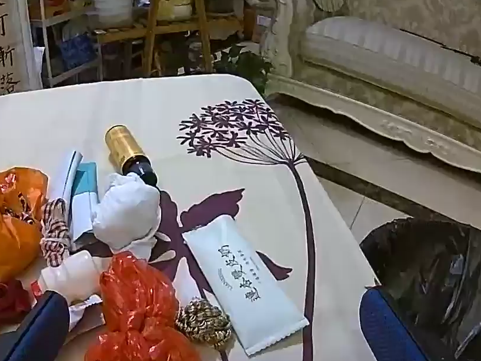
Operator: How wide should I open the fingers to get around the pale sachet? Answer in a sentence.
Robot: The breadth of the pale sachet is about 3.3 cm.
Operator: How far into the scene is the pale sachet, counting from the camera? Answer in a sentence.
Robot: The distance from the camera to the pale sachet comes out to 19.3 cm.
Operator: Guess how far the orange bag at (4, 227) is from the lens. Answer in a sentence.
Robot: The orange bag at (4, 227) lies at roughly 18.4 cm from the camera.
